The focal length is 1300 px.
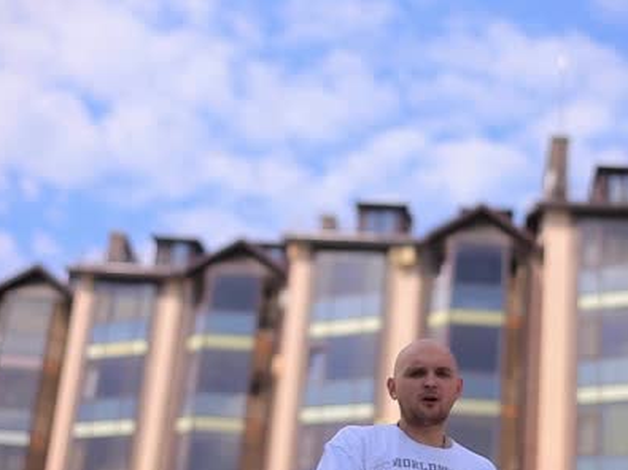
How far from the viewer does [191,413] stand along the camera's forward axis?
44.7 m

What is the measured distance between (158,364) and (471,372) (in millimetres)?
11937

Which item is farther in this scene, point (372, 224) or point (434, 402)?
point (372, 224)

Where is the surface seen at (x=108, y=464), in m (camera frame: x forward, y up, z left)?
(45.74, -8.07, 7.20)

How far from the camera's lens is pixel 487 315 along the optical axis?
41.9 meters

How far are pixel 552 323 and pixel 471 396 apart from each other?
345cm

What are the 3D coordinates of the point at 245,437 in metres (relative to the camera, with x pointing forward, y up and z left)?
(44.25, -6.90, 2.33)

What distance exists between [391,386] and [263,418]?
40209 millimetres

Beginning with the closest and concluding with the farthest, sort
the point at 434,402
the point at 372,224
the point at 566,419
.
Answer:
1. the point at 434,402
2. the point at 566,419
3. the point at 372,224

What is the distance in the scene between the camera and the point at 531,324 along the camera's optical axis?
41.7 m

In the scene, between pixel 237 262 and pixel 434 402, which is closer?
pixel 434 402

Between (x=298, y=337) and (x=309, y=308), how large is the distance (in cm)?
112

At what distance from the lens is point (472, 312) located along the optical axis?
42049 millimetres

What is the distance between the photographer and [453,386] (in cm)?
512

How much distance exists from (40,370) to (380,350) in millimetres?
13753

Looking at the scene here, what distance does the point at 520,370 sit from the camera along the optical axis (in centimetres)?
4131

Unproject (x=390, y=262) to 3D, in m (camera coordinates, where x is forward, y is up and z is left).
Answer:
(44.69, -0.96, -2.63)

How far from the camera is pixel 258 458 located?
44292 mm

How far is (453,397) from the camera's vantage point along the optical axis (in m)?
5.14

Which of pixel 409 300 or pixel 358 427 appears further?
pixel 409 300

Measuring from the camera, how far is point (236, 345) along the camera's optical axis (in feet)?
150

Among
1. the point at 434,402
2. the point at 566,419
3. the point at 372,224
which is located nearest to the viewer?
the point at 434,402

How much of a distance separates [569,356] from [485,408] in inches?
124
